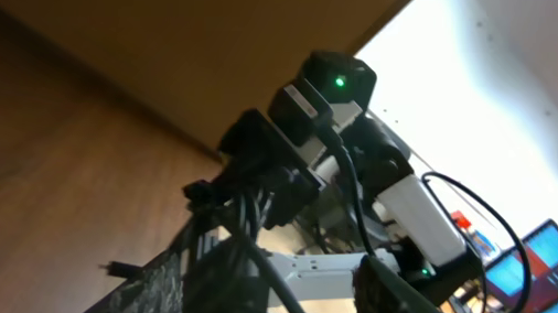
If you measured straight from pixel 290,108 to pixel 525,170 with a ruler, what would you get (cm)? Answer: approx. 353.1 cm
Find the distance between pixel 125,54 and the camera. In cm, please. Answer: approx. 87.8 cm
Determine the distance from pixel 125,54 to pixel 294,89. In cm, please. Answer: approx. 74.7 cm
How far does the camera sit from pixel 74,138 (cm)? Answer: approx. 66.8 cm
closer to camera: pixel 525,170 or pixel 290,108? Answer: pixel 290,108
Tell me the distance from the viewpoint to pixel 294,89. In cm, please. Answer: approx. 27.7 cm
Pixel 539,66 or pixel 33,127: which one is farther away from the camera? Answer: pixel 539,66
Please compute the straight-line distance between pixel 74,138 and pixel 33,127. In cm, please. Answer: approx. 6.9 cm
